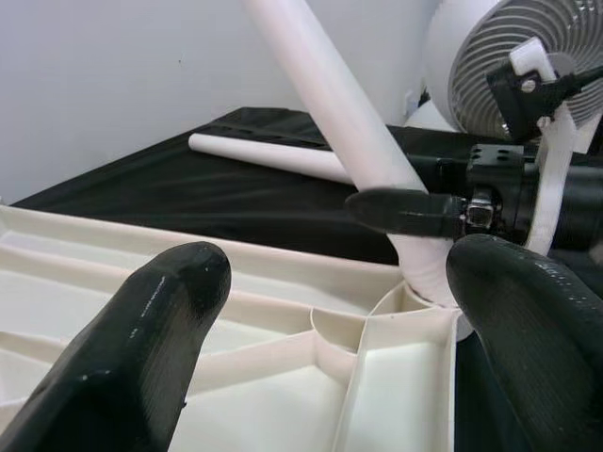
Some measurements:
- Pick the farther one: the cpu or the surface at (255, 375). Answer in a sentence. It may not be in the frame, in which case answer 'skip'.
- skip
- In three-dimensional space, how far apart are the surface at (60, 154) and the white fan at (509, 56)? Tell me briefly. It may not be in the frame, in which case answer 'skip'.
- Looks like 50.2 cm.
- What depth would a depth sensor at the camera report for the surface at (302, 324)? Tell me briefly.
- Looks like 26.7 cm.
